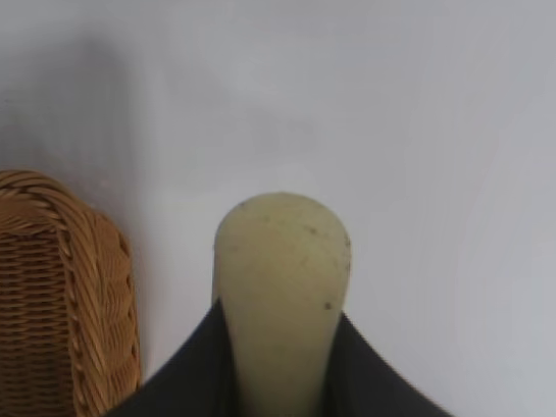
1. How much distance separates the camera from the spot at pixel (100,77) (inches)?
13.1
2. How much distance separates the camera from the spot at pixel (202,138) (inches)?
12.7
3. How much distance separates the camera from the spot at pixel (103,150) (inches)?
13.1
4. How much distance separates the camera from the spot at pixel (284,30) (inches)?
12.3
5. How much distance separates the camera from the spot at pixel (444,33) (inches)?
11.7
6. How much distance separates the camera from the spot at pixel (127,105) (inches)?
13.0
